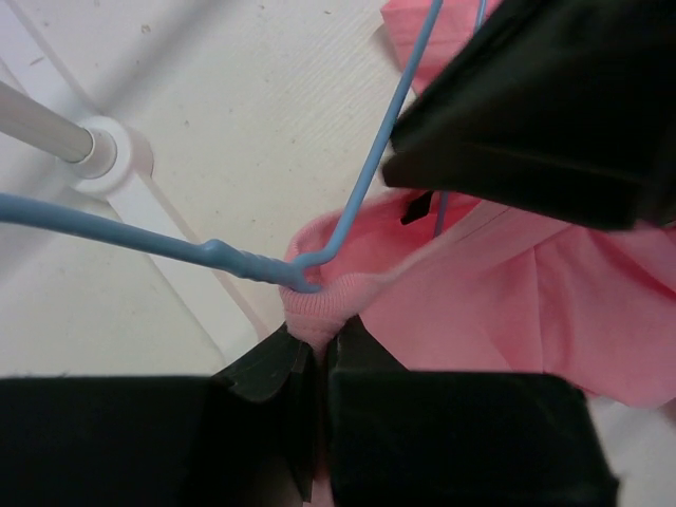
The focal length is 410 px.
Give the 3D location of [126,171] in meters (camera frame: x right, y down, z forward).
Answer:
(-0.147, -0.060, 0.280)

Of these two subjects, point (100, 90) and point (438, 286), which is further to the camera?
point (100, 90)

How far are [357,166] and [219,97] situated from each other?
0.12 metres

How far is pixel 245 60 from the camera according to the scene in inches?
11.96

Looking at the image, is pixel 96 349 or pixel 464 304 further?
pixel 96 349

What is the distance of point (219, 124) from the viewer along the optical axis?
302 mm

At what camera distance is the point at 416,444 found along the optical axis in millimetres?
31

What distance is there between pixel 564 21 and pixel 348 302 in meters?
0.08

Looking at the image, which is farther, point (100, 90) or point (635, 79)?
point (100, 90)

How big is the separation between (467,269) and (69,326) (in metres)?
0.28

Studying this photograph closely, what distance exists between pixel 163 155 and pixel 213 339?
14.2 centimetres

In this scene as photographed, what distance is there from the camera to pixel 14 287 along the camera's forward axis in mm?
306

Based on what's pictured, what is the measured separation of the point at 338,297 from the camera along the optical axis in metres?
0.11

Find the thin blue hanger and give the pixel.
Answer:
(212,252)

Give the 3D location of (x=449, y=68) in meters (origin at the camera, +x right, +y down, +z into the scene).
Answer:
(0.031, -0.054, 0.116)

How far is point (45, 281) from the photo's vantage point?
305 millimetres

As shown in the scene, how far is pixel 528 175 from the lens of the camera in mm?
118

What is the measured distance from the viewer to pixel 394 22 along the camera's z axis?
27.6 centimetres
